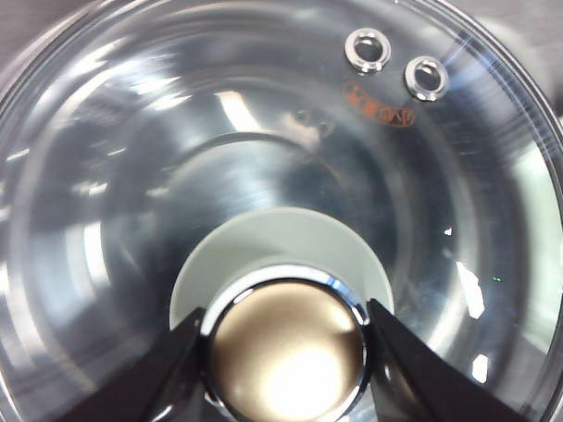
<question>Tell me which of pixel (95, 276) and pixel (505, 137) is more distant from the lens.</question>
<answer>Pixel (95, 276)</answer>
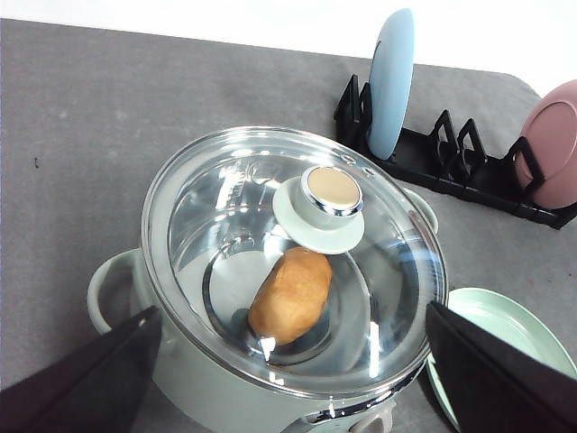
<question>Tell me which of the potato located at (290, 295) and pixel (509, 271) is more distant from the lens.</question>
<answer>Pixel (509, 271)</answer>
